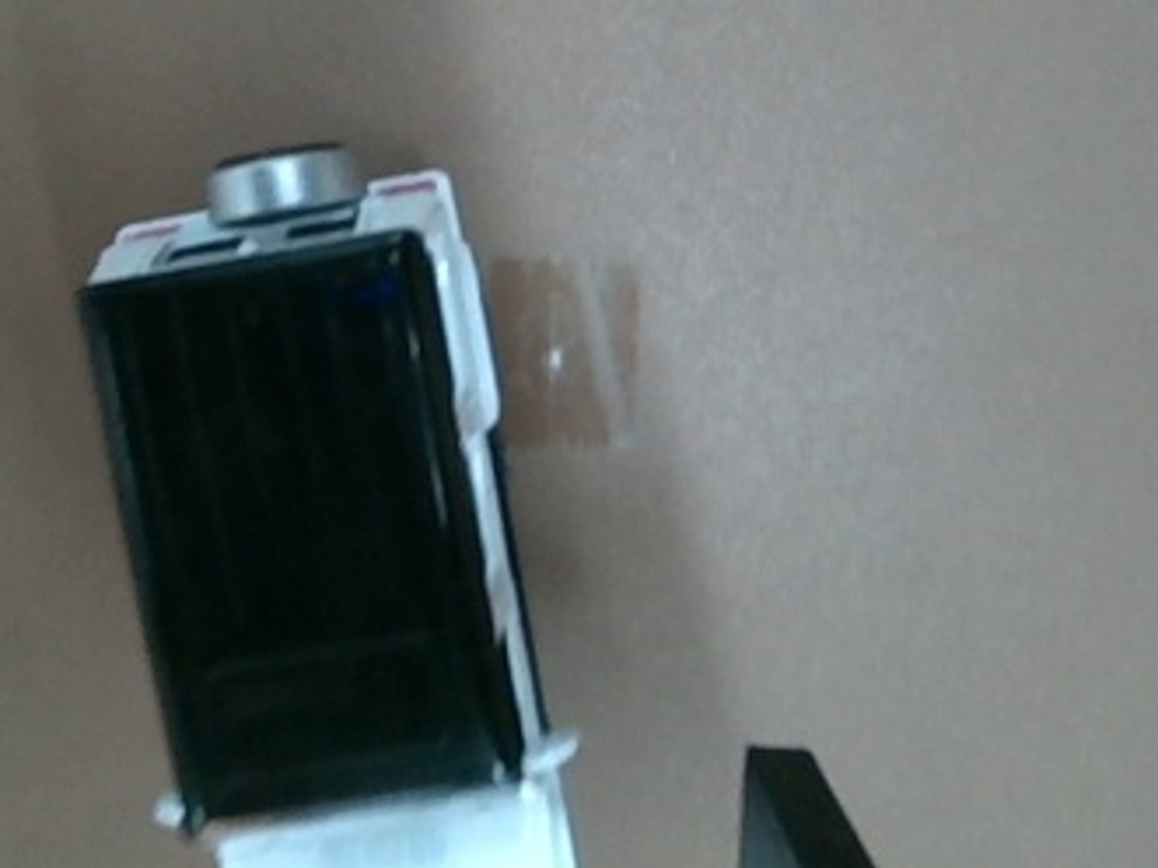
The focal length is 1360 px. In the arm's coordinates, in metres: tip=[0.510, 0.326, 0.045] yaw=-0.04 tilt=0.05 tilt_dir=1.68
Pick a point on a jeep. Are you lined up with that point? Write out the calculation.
Jeep: pixel (330, 593)
Where the gripper would land: (359, 760)
Error right in the picture ≈ -0.004 m
Error up in the picture ≈ 0.022 m
Picture right, in the arm's axes = (cos(yaw), sin(yaw)) = (cos(-0.04), sin(-0.04)) = (0.999, -0.040)
Picture up, in the arm's axes = (-sin(yaw), cos(yaw)) = (0.040, 0.999)
Move = error right × picture right + error up × picture up = -0.004 × (0.999, -0.040) + 0.022 × (0.040, 0.999) = (-0.003, 0.022) m
Goal = tip + move = (0.510, 0.326) + (-0.003, 0.022) = (0.507, 0.348) m
Distance to move = √((-0.003)² + 0.022²) = 0.022 m
Lined up (within 0.02 m)? 0.022 ≥ 0.02, so no
